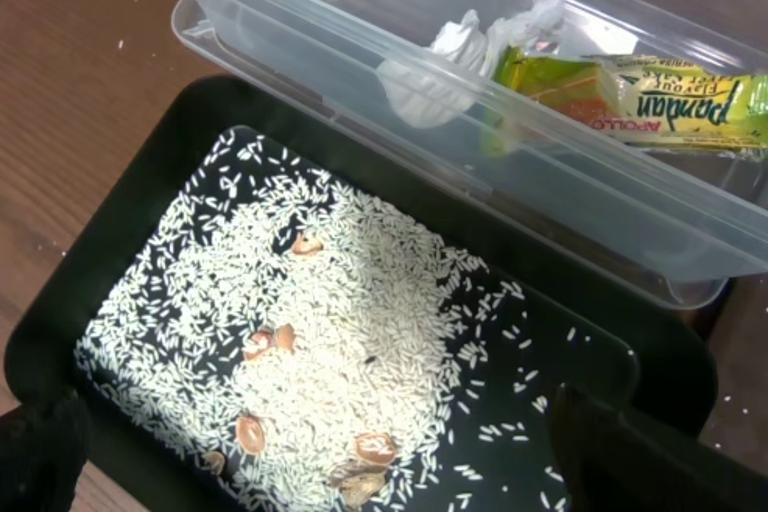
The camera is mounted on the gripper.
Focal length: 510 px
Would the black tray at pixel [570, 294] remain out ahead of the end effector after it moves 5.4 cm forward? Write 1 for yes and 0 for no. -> 1
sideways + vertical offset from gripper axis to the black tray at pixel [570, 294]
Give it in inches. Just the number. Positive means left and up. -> (-4.8, -2.3)
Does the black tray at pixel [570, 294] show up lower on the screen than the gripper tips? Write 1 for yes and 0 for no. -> 0
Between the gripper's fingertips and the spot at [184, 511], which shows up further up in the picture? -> the gripper's fingertips
